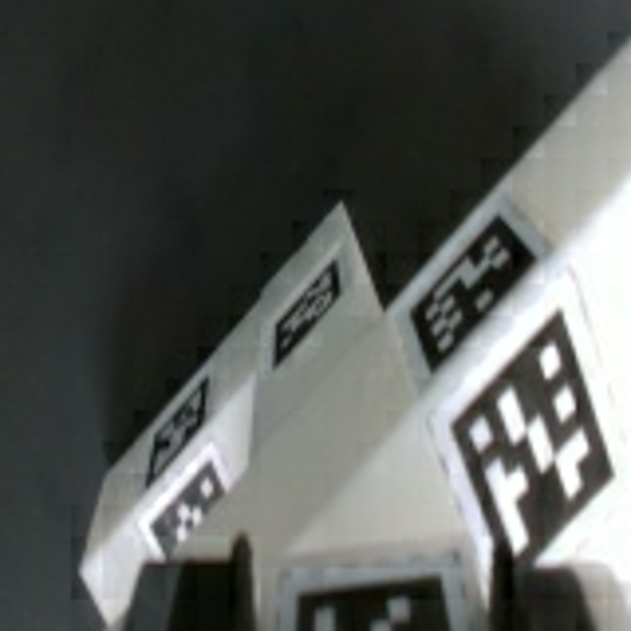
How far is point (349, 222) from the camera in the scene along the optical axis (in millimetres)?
176

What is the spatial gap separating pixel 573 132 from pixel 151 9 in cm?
11.9

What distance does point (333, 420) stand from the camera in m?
0.113

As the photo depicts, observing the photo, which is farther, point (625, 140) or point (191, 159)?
point (191, 159)

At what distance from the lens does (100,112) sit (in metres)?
0.184

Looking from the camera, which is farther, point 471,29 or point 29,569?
point 29,569

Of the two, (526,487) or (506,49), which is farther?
(506,49)

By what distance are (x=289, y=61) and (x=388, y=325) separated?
8.1cm

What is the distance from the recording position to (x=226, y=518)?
0.119 m

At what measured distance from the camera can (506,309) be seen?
0.097 metres

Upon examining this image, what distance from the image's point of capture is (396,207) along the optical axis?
0.192m

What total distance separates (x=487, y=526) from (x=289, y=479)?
3.4 cm

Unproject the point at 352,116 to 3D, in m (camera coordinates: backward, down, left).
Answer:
(-0.187, -0.034, -0.011)

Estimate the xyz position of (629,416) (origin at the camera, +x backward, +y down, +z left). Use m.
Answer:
(-0.099, 0.009, -0.050)

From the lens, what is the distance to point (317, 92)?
0.185 metres

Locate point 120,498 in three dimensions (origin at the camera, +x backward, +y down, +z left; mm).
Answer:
(-178, 29, 55)

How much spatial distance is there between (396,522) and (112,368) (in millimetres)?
123

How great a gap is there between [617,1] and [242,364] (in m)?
0.127

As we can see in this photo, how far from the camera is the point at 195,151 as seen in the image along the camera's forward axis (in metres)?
0.186

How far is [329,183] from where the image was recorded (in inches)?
7.46

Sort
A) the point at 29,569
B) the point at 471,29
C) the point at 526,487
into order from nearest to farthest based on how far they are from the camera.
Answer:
1. the point at 526,487
2. the point at 471,29
3. the point at 29,569

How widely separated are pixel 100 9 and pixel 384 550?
0.421 feet

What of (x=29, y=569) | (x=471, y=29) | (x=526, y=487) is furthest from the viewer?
(x=29, y=569)
